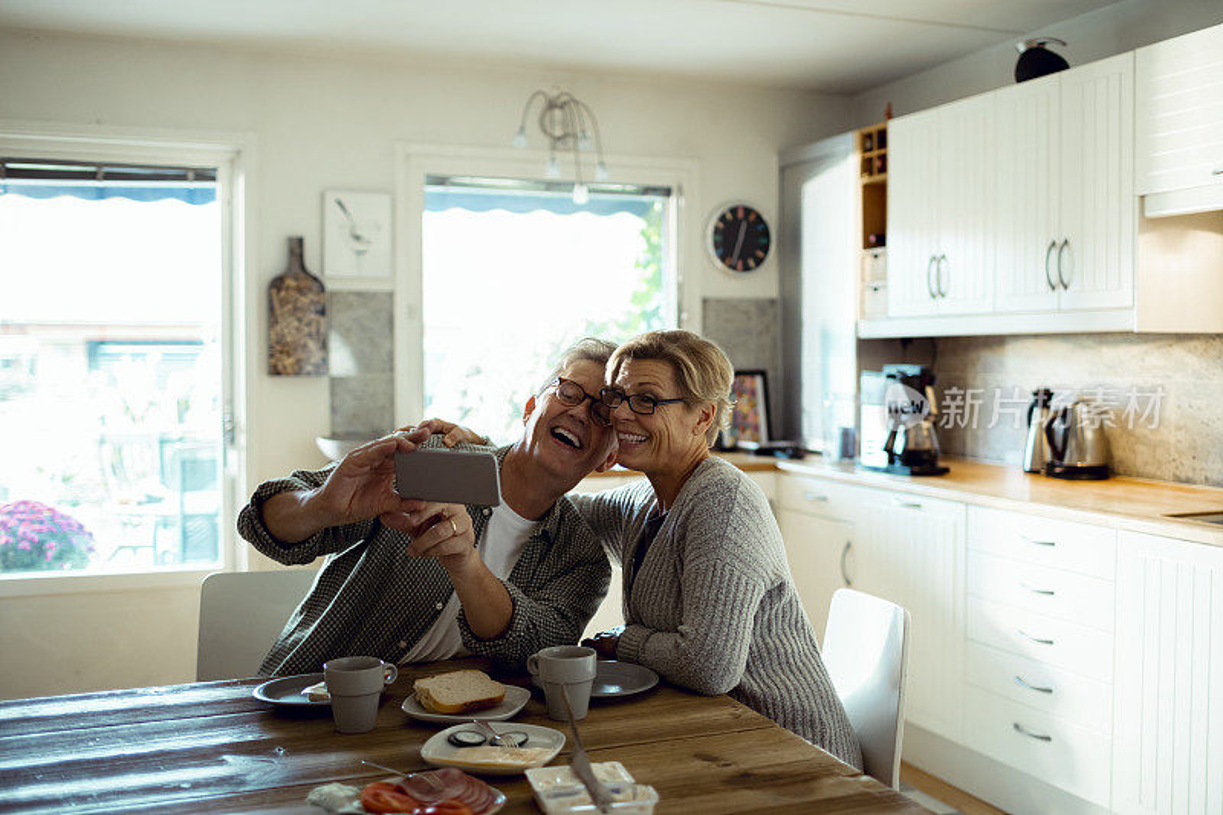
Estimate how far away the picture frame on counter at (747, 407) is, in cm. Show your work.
Opposite edges: (750, 370), (749, 442)
Physical size ≈ 34.2 cm
Apparent size = sqrt((750 - 749)^2 + (442 - 370)^2) = 72 px
Focal length ≈ 1050 px
Depth = focal length * physical size / apparent size = 1050 * 34.2 / 72 = 498.8 cm
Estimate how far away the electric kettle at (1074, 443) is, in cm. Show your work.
Opposite edges: (1078, 398), (1078, 479)
Physical size ≈ 28.0 cm
Apparent size = 479 - 398 = 81 px
Depth = focal length * physical size / apparent size = 1050 * 28.0 / 81 = 363.0 cm
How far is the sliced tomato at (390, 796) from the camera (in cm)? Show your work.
Opposite edges: (361, 803), (419, 803)
Physical size ≈ 6.6 cm
Apparent size = 419 - 361 = 58 px
Depth = focal length * physical size / apparent size = 1050 * 6.6 / 58 = 119.5 cm
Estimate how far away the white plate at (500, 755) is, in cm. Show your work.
Opposite edges: (420, 749), (563, 748)
Physical size ≈ 18.5 cm
Apparent size = sqrt((563 - 420)^2 + (749 - 748)^2) = 143 px
Depth = focal length * physical size / apparent size = 1050 * 18.5 / 143 = 135.8 cm
